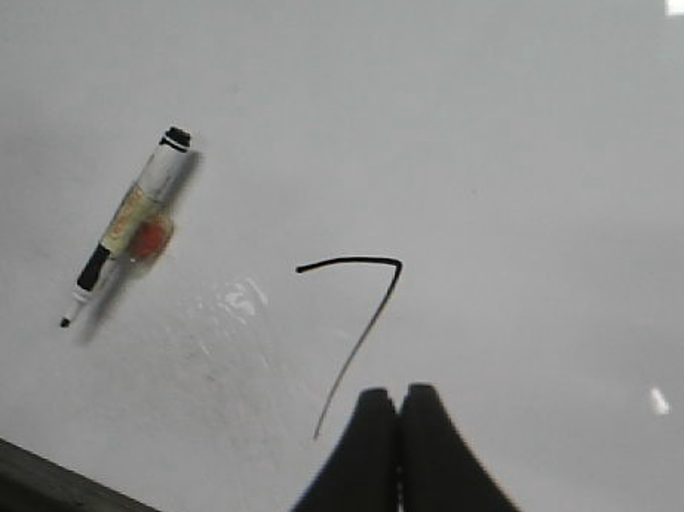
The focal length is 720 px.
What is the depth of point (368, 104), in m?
0.393
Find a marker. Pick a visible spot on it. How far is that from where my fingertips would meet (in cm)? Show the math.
Where the fingertips would meet: pixel (401, 441), depth ≈ 11.7 cm
Marker: pixel (146, 193), depth ≈ 43.1 cm
Ahead = object depth − fingertip depth = 43.1 − 11.7 = 31.4 cm
Right of the fingertips ≈ -14.9 cm
Down from the fingertips ≈ -6.2 cm
Total distance = √(ahead² + right² + down²) = √(31.4² + (-14.9)² + (-6.2)²) = 35.3 cm
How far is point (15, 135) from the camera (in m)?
0.505
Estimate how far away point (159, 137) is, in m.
0.452
